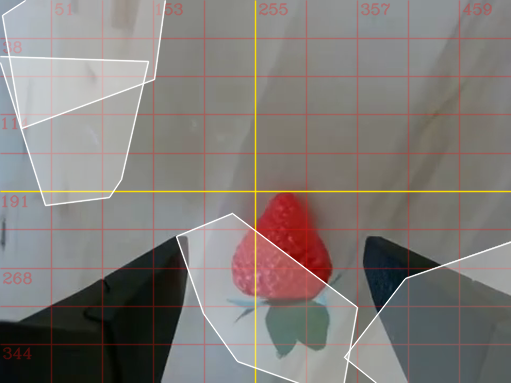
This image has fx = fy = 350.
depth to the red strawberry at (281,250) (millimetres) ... 100
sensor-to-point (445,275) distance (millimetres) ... 78
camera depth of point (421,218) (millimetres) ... 122
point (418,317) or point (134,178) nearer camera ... point (418,317)
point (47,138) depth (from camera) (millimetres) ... 115
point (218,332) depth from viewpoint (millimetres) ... 143
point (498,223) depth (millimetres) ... 121
